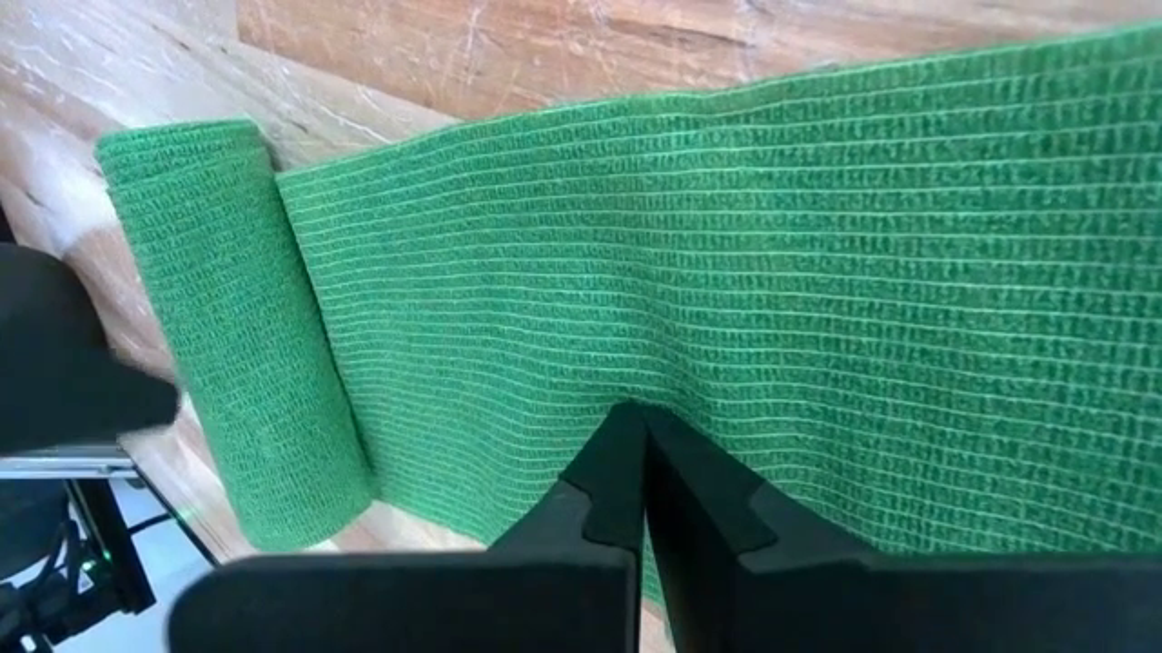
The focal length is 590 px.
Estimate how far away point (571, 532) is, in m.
0.062
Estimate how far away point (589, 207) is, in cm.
8.8
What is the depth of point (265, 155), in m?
0.132
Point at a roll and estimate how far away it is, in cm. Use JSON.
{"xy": [229, 327], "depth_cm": 13.2}
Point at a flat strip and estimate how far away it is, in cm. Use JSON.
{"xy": [763, 236], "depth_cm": 7.4}
